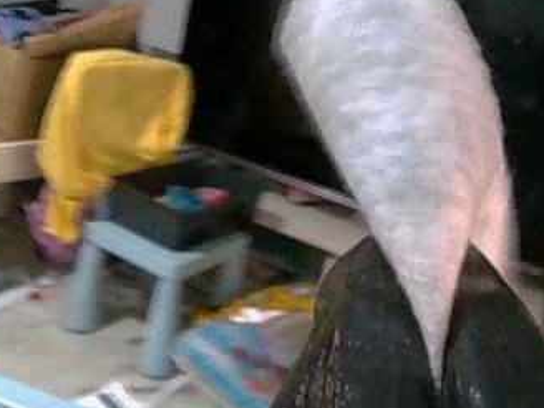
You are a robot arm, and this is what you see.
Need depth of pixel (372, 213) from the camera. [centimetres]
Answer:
7.4 centimetres
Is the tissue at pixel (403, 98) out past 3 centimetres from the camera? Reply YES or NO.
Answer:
YES
